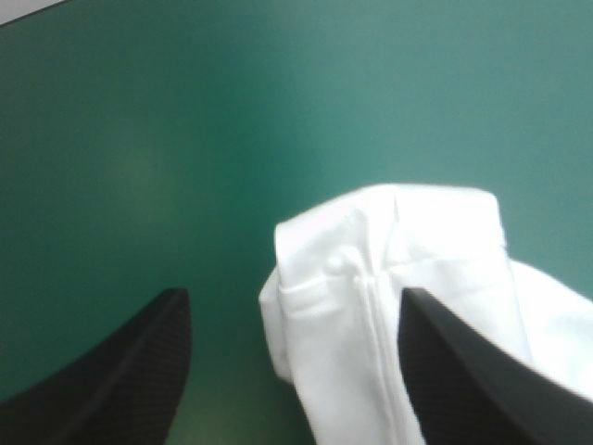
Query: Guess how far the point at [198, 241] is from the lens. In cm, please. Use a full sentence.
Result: Along the camera's viewing axis, the point at [198, 241] is 23.4 centimeters out.
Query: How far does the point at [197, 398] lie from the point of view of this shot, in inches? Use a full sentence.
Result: In camera coordinates, the point at [197, 398] has a depth of 8.5 inches.
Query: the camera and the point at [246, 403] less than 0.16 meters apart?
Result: Nope
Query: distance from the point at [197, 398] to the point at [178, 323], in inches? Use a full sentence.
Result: The real-world distance between the point at [197, 398] and the point at [178, 323] is approximately 5.0 inches.
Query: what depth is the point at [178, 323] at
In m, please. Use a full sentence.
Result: The depth of the point at [178, 323] is 0.108 meters.
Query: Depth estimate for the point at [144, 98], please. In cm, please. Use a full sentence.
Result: The point at [144, 98] lies at roughly 26.0 centimeters from the camera.
